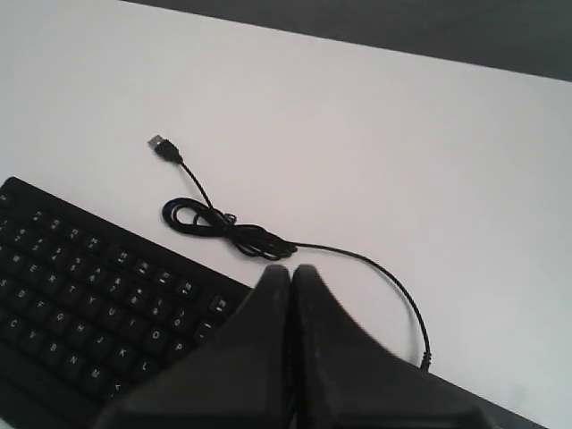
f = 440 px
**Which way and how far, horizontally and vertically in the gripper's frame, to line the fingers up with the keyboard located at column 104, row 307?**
12.7 cm left, then 10.9 cm down

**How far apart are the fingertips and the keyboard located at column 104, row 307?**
23.5 cm

